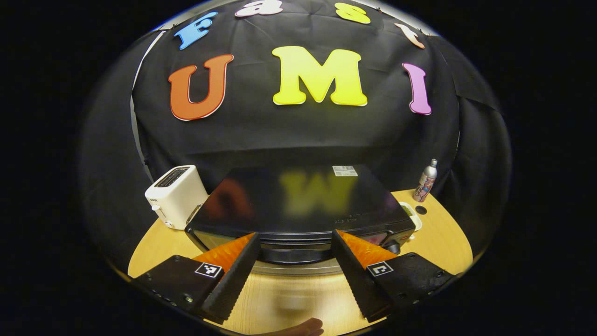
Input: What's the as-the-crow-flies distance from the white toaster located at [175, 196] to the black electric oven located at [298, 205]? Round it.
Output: Roughly 35 cm.
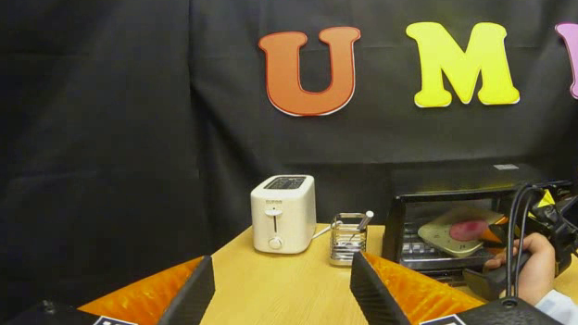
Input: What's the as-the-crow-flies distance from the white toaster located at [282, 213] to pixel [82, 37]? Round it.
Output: Roughly 77 cm.
